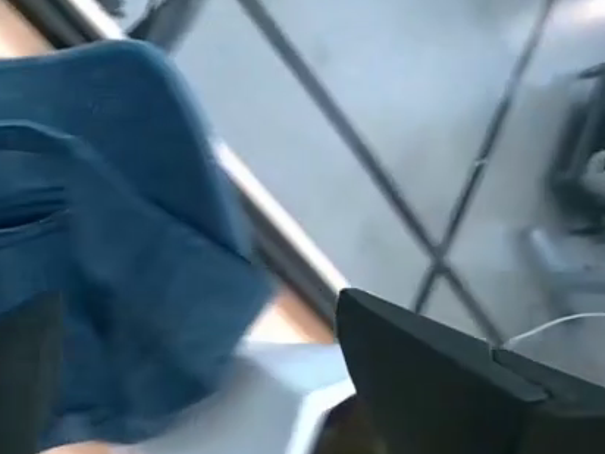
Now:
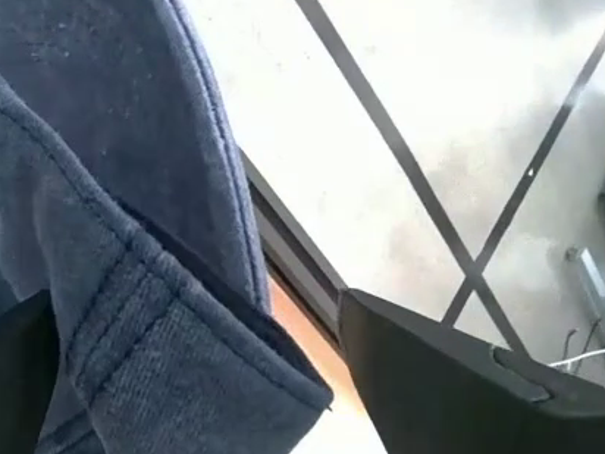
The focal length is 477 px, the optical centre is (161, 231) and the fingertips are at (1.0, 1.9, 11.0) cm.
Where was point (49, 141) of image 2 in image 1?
[109, 176]
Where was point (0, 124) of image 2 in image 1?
[80, 167]
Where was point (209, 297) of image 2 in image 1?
[203, 245]
